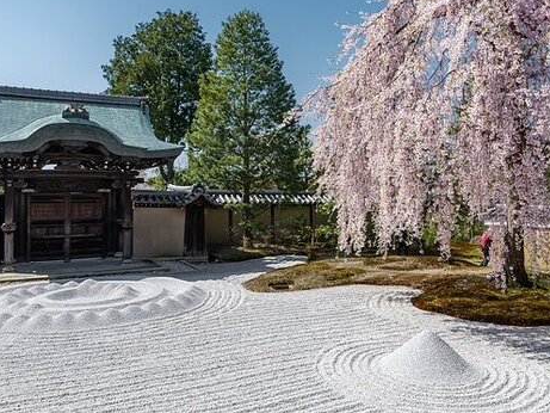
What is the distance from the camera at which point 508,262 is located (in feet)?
29.2

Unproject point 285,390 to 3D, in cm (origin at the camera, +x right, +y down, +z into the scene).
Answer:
(12, 198, 496)

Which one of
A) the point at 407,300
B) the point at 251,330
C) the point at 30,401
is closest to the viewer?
the point at 30,401

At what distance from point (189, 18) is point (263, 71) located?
61.5 ft

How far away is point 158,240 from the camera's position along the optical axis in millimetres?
15394

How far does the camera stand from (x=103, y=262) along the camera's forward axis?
13811mm

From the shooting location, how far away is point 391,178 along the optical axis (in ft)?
22.7

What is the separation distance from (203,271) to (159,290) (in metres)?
3.58

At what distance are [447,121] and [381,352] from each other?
11.2ft

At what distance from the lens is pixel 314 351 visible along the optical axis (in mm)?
6191

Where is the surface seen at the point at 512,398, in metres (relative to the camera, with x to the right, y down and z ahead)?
(2.47, 1.98, 4.66)

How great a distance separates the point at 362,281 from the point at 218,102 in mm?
9430

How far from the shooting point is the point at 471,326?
7294 mm

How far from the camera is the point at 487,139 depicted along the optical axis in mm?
6055

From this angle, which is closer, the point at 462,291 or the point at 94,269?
the point at 462,291

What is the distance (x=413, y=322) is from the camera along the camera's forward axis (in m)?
7.46

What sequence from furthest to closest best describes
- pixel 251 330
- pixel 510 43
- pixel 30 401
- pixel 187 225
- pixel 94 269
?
pixel 187 225 → pixel 94 269 → pixel 251 330 → pixel 510 43 → pixel 30 401

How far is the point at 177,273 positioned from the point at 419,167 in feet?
26.7

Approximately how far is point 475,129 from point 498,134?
0.31 meters

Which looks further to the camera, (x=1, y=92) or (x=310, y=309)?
(x=1, y=92)

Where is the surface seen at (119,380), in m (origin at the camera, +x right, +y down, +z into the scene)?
(-1.77, 1.98, 5.34)

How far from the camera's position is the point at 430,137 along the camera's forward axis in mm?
6341
